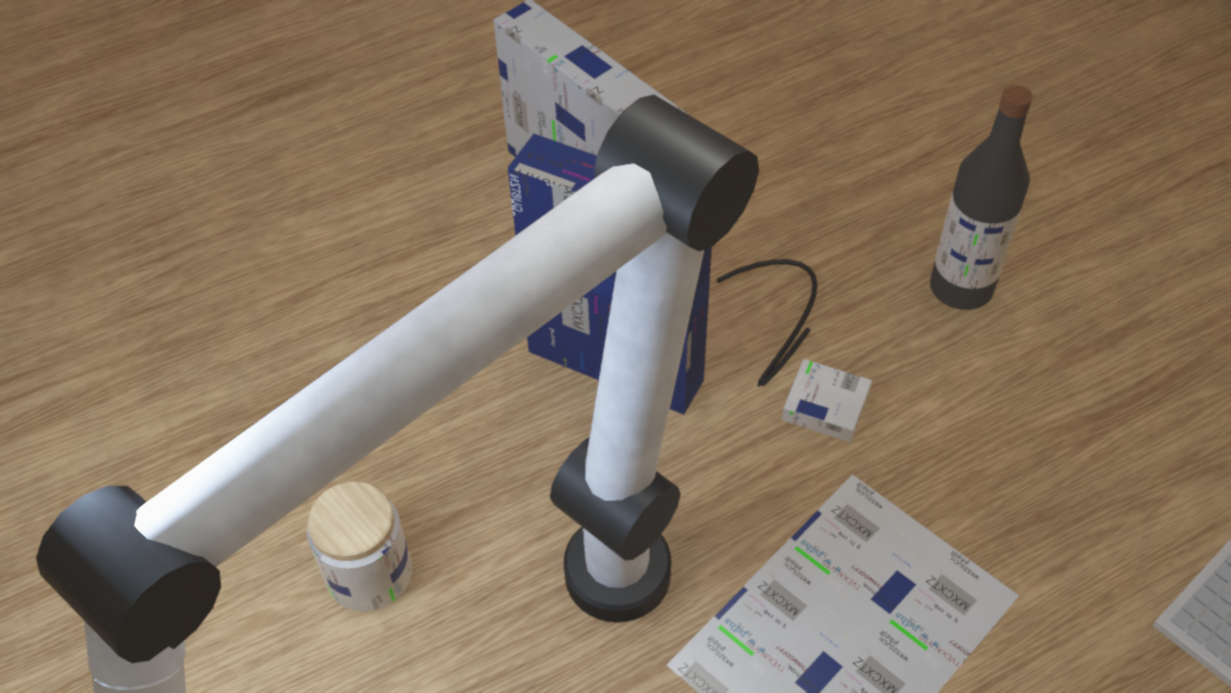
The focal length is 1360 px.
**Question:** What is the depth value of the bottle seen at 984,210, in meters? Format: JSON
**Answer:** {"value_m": 1.46}

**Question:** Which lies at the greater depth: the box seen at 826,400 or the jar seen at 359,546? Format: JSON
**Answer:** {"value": "box"}

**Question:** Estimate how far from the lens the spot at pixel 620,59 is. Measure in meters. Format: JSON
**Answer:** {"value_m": 1.87}

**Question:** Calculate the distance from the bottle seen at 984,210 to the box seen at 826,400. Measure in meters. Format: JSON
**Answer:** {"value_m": 0.26}

